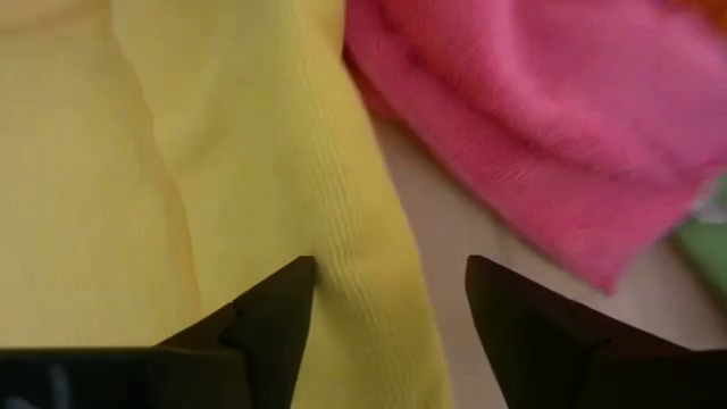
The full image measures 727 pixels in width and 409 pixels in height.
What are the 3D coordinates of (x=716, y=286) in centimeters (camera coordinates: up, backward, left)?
(-3.4, -15.3, -14.8)

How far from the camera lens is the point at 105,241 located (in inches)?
5.63

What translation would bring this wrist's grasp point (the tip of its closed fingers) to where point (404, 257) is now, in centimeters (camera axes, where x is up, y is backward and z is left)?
(0.3, -0.3, -0.2)

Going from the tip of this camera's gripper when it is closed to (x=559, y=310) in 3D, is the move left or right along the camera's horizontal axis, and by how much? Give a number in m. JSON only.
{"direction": "right", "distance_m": 0.028}

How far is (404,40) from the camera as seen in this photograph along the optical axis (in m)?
0.141

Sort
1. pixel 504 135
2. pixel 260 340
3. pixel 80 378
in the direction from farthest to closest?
pixel 504 135, pixel 260 340, pixel 80 378

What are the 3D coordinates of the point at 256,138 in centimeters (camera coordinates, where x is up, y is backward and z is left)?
(2.3, -12.5, 3.6)

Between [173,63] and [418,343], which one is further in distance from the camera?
[173,63]

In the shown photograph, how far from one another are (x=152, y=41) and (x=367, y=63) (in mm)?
87

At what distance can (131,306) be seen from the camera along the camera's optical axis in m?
0.138

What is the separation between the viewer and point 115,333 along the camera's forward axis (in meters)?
0.136

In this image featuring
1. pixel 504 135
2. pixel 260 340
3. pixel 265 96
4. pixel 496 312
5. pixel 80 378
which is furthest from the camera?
pixel 504 135

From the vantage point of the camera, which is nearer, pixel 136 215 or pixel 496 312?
pixel 496 312

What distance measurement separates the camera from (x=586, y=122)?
0.420 ft

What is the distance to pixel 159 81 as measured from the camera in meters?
0.148

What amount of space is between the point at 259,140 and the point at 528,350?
99 millimetres

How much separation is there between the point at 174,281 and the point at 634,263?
0.612 feet

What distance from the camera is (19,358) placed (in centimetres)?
3.5

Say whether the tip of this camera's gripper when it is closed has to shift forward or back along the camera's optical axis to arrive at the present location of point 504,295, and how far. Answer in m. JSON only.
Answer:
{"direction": "back", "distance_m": 0.026}

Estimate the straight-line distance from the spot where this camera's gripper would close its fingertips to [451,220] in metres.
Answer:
0.053

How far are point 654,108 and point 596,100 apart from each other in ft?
0.064

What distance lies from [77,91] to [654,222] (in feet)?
0.791

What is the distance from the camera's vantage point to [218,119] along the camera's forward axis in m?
0.136

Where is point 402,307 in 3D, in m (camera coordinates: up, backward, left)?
(-0.029, -0.107, -0.012)

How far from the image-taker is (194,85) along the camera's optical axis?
0.465ft

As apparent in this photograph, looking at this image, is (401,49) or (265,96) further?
(401,49)

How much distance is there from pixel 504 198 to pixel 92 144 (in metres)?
0.170
